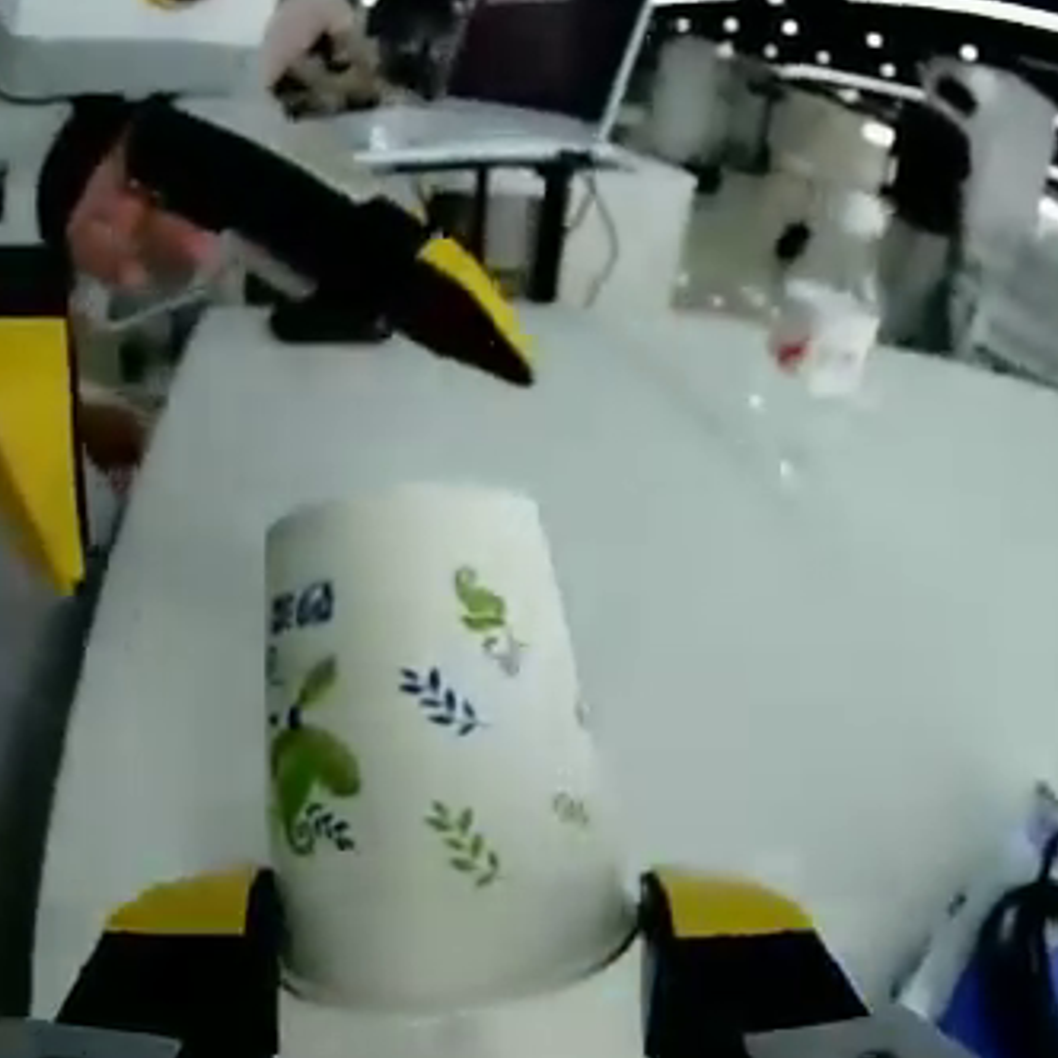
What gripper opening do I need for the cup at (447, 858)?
52 mm.
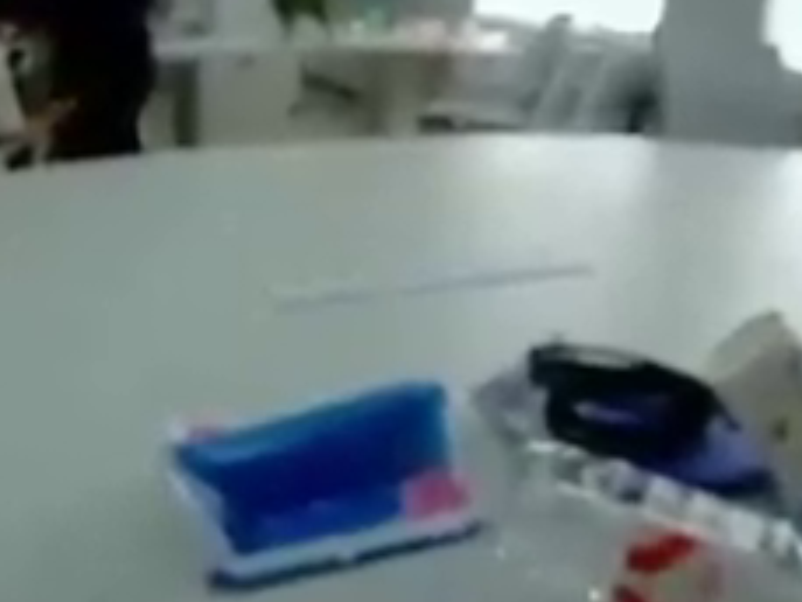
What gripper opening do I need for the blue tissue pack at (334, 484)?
73 mm.
